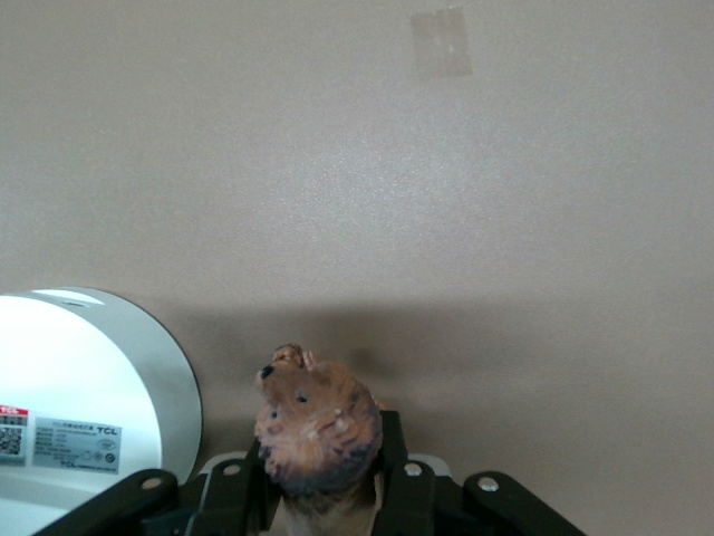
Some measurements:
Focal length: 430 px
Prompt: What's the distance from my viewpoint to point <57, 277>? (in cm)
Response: 19.0 centimetres.

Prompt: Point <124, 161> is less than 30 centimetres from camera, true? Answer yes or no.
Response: Yes.

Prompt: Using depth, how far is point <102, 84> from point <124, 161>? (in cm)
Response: 3.5 centimetres.

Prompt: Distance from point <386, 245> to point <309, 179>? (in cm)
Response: 4.3 centimetres.

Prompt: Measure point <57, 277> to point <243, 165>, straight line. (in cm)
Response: 9.7 centimetres.

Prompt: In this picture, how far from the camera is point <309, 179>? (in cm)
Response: 18.5 centimetres.

